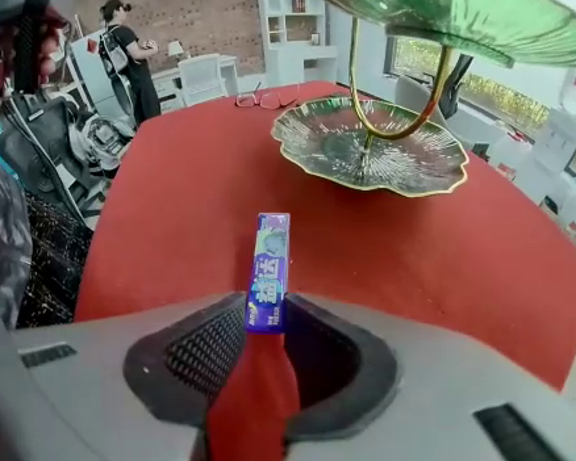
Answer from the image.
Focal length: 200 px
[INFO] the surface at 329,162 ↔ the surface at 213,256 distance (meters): 0.163
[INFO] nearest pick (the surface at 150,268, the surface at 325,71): surface at 150,268
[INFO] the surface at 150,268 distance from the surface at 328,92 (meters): 0.570
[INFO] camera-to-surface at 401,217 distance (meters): 0.200
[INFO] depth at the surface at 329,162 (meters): 0.222
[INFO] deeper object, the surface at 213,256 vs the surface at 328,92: surface at 328,92
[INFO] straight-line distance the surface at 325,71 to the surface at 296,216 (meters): 3.727
